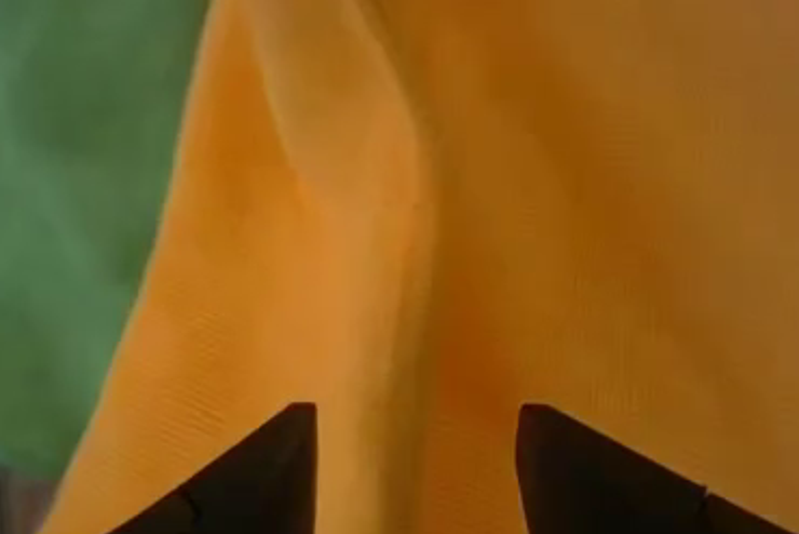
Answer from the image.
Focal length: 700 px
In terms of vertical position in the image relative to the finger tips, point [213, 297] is further up.
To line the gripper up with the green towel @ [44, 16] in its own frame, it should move 3.7 inches left and 2.7 inches up.
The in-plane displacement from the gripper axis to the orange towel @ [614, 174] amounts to 1.7 inches right and 1.3 inches up.
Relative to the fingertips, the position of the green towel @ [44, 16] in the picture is higher.
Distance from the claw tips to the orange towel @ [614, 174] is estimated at 3.2 inches.
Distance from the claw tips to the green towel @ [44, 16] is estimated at 6.1 inches.
